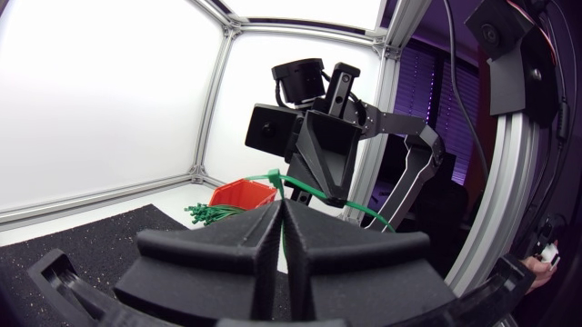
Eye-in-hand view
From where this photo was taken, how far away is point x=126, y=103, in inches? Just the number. 20.2
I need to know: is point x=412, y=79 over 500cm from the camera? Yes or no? no
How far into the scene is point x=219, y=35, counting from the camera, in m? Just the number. 0.835
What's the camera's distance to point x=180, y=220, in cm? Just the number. 55.8
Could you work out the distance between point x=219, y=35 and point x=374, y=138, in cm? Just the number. 81.1
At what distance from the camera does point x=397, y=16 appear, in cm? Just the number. 44.5
